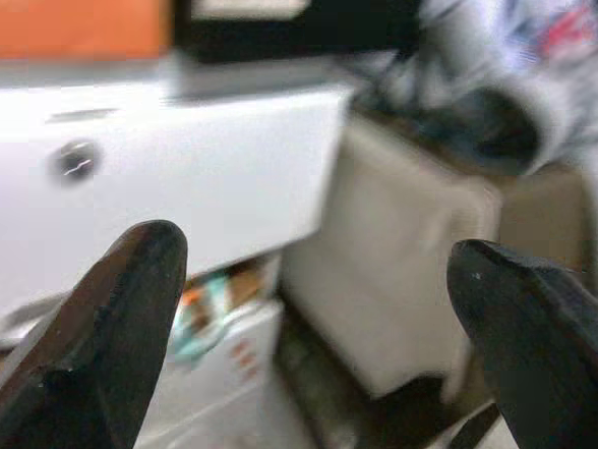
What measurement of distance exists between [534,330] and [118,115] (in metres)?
0.245

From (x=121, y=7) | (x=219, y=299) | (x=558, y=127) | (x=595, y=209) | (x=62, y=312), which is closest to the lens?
(x=62, y=312)

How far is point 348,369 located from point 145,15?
400mm

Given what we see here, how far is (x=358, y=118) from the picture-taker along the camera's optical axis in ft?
1.171

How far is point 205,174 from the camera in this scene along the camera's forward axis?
0.989 ft

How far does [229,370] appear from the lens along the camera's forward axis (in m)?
0.508

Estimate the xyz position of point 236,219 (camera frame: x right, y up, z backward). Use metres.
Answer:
(-0.053, 0.004, -0.346)

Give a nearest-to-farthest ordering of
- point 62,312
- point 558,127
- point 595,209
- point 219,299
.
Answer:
point 62,312
point 558,127
point 595,209
point 219,299

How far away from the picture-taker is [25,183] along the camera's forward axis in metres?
0.230

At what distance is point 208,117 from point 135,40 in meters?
0.064

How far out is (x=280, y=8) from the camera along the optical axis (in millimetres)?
248

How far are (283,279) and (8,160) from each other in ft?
1.132

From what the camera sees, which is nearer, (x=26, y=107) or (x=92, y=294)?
(x=92, y=294)

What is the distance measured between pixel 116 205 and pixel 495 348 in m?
0.250

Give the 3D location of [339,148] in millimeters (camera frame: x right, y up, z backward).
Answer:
(35, 67, -363)

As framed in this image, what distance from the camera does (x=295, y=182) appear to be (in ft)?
1.205

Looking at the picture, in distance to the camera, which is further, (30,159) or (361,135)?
(361,135)

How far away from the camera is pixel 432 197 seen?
294 mm

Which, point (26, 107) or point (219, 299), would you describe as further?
point (219, 299)

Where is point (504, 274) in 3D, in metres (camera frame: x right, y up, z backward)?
(0.038, -0.009, -0.078)

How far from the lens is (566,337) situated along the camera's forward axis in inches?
2.46

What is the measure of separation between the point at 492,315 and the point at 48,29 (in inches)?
9.49

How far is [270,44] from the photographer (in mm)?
257
